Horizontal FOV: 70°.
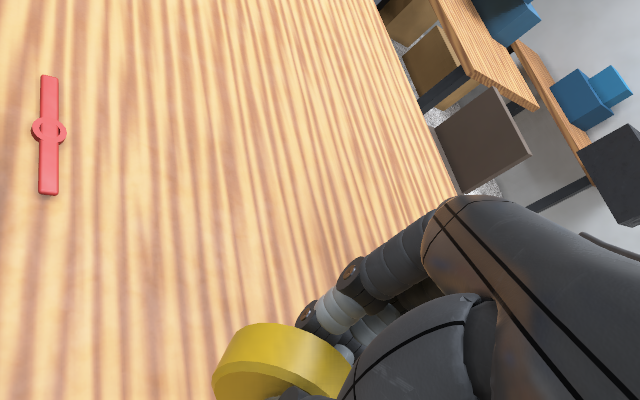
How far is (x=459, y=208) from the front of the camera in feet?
0.35

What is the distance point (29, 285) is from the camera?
17.65 inches

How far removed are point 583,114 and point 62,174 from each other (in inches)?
122.55

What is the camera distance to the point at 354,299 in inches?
5.44

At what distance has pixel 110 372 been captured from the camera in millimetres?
457

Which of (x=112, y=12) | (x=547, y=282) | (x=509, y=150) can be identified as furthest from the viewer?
(x=509, y=150)

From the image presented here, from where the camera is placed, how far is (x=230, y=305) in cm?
58.2

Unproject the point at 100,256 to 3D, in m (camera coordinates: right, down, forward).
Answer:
(-0.242, 0.062, 0.507)

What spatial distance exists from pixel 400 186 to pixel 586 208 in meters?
2.62

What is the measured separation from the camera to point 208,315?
556 mm

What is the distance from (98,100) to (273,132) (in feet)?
0.96

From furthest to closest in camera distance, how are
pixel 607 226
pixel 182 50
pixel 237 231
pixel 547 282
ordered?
pixel 607 226, pixel 182 50, pixel 237 231, pixel 547 282

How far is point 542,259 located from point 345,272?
0.252 ft

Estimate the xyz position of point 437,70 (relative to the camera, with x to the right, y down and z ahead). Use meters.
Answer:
(0.848, -0.935, 3.313)

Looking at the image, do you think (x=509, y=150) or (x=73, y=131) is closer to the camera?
(x=73, y=131)

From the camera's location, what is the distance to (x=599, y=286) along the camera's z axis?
0.200 ft

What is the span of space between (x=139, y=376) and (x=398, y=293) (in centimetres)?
42.6

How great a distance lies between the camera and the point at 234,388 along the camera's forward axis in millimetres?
139

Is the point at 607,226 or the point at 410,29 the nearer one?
the point at 607,226

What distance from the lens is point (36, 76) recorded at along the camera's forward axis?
565 millimetres

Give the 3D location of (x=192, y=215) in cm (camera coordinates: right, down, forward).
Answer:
(-17.0, 2.1, 61.3)

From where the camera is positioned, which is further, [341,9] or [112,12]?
[341,9]

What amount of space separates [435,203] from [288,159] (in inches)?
16.85
